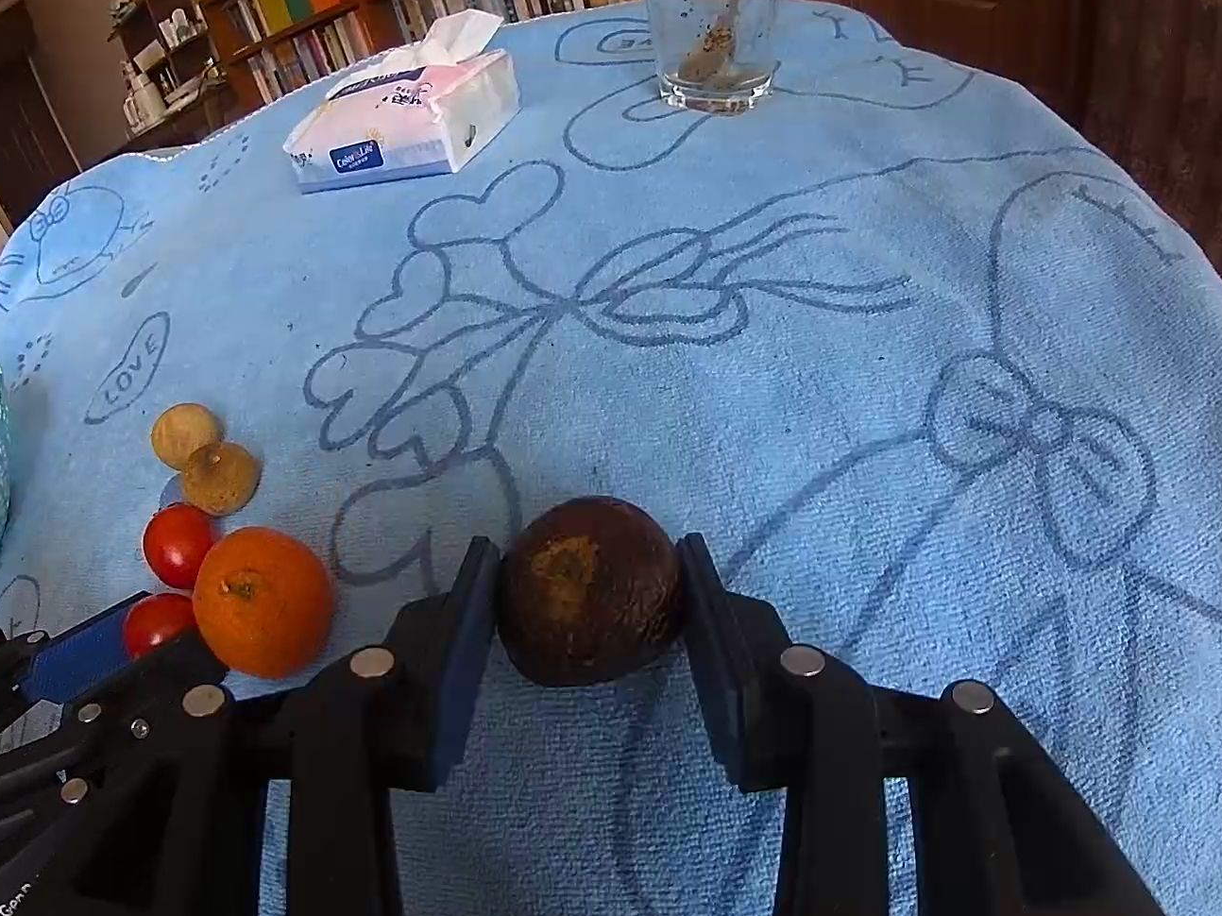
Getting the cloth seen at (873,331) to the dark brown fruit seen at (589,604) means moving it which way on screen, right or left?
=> Left
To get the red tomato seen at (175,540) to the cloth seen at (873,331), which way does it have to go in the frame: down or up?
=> Up
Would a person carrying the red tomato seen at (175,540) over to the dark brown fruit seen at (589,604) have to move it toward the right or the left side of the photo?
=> Right
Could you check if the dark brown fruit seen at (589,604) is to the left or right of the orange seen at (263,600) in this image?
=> Right
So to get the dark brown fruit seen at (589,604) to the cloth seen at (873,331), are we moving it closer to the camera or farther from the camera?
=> Farther
